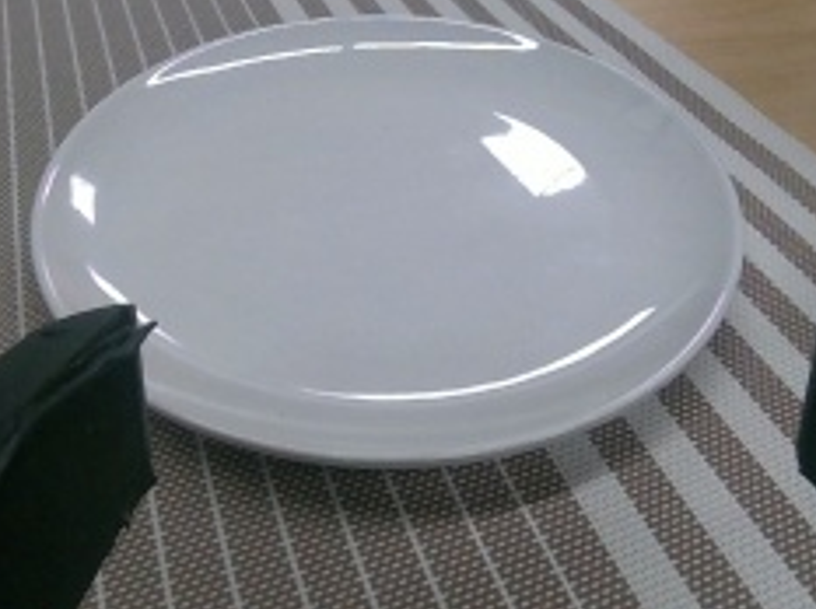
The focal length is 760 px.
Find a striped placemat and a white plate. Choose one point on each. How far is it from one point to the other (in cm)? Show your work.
Striped placemat: pixel (621, 568), depth ~ 15.9 cm
White plate: pixel (404, 211), depth ~ 23.3 cm
Difference across the image ~ 9.4 cm
Depth difference = 23.3 - 15.9 = 7.4 cm
Total distance = sqrt(difference across the image**2 + depth difference**2) = sqrt(9.4**2 + 7.4**2) = 12.0 cm
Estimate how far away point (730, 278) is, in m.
0.194
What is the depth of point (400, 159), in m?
0.252
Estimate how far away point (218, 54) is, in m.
0.275
